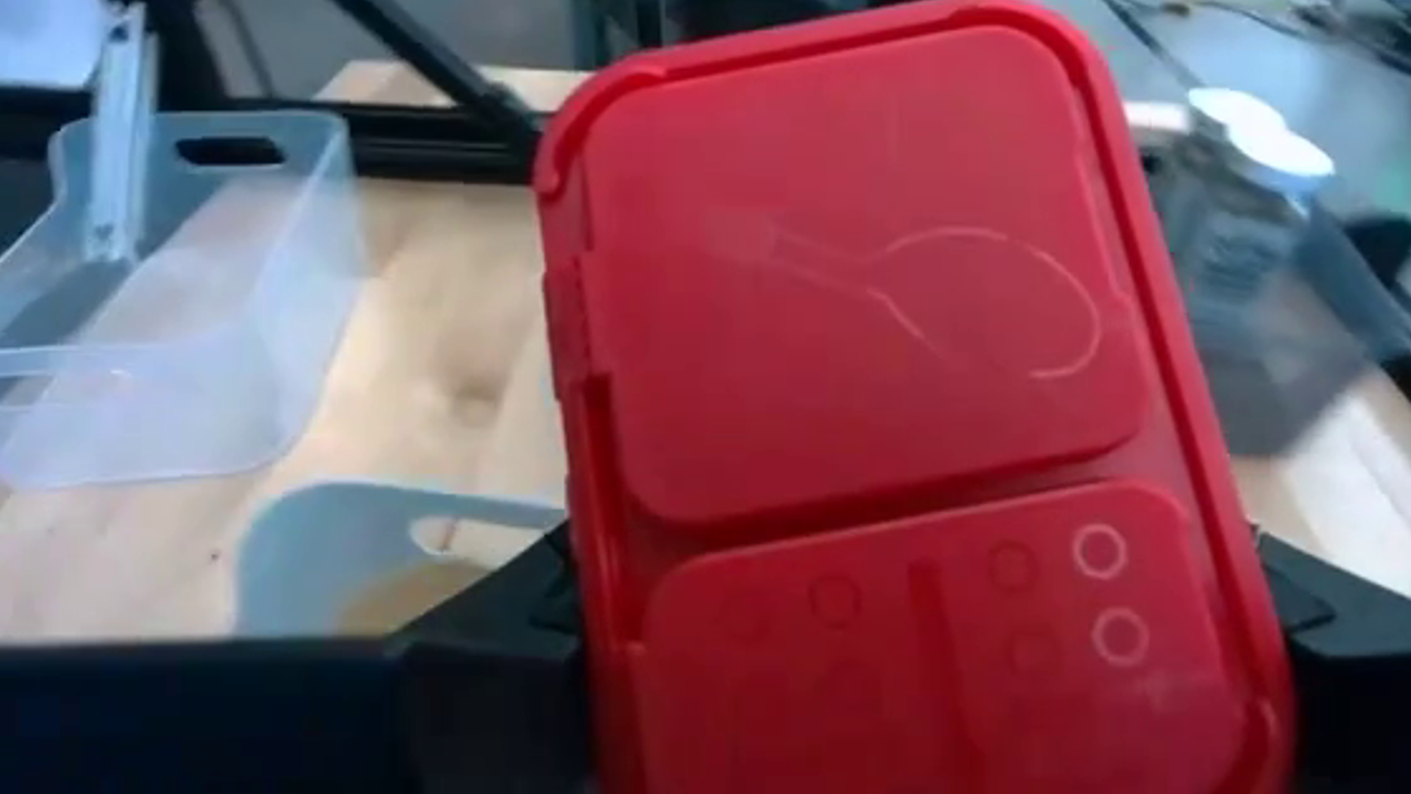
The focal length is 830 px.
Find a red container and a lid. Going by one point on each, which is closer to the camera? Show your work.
Red container: at (923, 586), depth ≈ 6.3 cm
Lid: at (1276, 162), depth ≈ 42.3 cm
Depths: 6.3 < 42.3
Closer to the camera: red container
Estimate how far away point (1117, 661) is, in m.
0.062
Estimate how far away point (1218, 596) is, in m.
0.064
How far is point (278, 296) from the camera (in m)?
0.359
